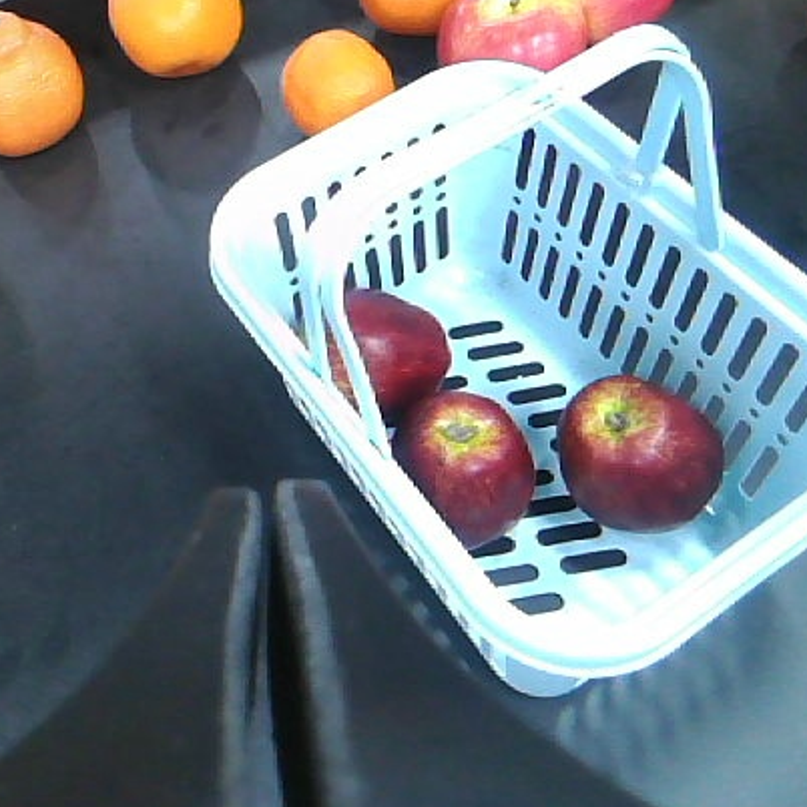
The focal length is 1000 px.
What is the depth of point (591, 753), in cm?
45.3
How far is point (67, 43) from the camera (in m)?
0.77
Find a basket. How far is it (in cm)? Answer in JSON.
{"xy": [573, 261], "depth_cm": 52.6}
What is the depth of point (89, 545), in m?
0.55
